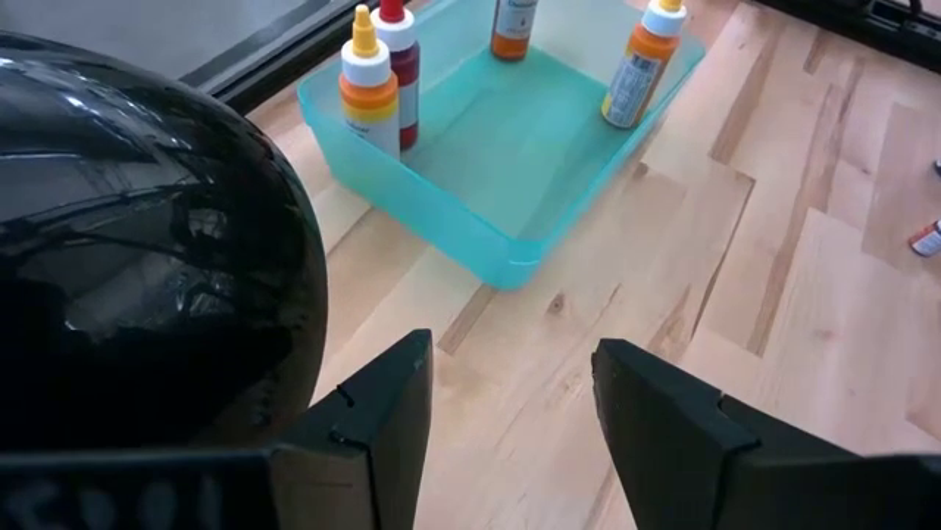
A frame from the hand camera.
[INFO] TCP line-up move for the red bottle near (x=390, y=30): Left: 2.4 in, then up: 3.6 in.
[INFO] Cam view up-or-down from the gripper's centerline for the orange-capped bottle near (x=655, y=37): Up.
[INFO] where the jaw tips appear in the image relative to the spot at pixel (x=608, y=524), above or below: Above.
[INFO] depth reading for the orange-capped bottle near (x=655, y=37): 13.0 in.
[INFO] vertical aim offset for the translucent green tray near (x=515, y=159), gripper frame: Up: 0.4 in.
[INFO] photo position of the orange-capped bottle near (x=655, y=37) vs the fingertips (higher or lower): Higher.
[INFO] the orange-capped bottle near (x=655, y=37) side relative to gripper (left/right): Right.
